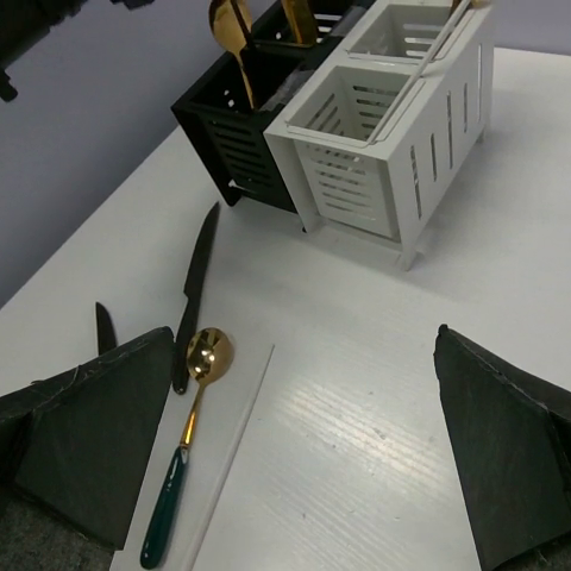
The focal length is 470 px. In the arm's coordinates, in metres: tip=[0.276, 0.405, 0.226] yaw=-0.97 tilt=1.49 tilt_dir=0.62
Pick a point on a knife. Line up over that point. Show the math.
Knife: at (202, 252)
Where the gripper would land: (396, 484)
Offset right in the image ≈ -0.174 m
Offset up in the image ≈ 0.229 m
Image right, in the arm's axes = (cos(yaw), sin(yaw)) = (cos(-0.97), sin(-0.97)) = (0.565, -0.825)
Image up, in the arm's axes = (-sin(yaw), cos(yaw)) = (0.825, 0.565)
Move = offset right * image right + offset up * image up = -0.174 * (0.565, -0.825) + 0.229 * (0.825, 0.565) = (0.091, 0.273) m
Goal = tip + move = (0.276, 0.405) + (0.091, 0.273) = (0.367, 0.678) m
Length of the move = sqrt(0.091^2 + 0.273^2) = 0.288 m
Lined up to begin with (within 0.02 m)? 0.288 >= 0.02, so no
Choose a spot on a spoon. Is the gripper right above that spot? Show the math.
Spoon: at (209, 347)
Where the gripper would land: (396, 484)
Offset right in the image ≈ -0.144 m
Offset up in the image ≈ 0.111 m
Image right, in the arm's axes = (cos(yaw), sin(yaw)) = (cos(-0.97), sin(-0.97)) = (0.565, -0.825)
Image up, in the arm's axes = (-sin(yaw), cos(yaw)) = (0.825, 0.565)
Move = offset right * image right + offset up * image up = -0.144 * (0.565, -0.825) + 0.111 * (0.825, 0.565) = (0.010, 0.182) m
Goal = tip + move = (0.276, 0.405) + (0.010, 0.182) = (0.286, 0.587) m
Length of the move = sqrt(0.010^2 + 0.182^2) = 0.182 m
Lined up (within 0.02 m)? 0.182 >= 0.02, so no
